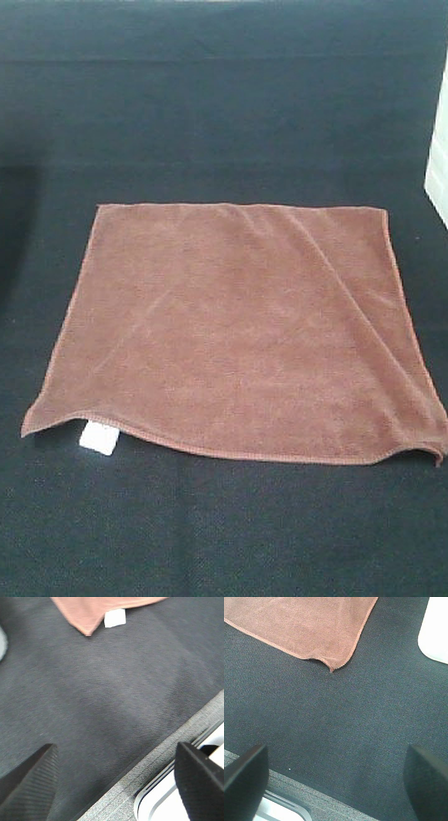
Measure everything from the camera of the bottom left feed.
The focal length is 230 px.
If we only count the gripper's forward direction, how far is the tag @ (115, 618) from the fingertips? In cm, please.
28.8

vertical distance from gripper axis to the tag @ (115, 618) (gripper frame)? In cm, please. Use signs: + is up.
6.2

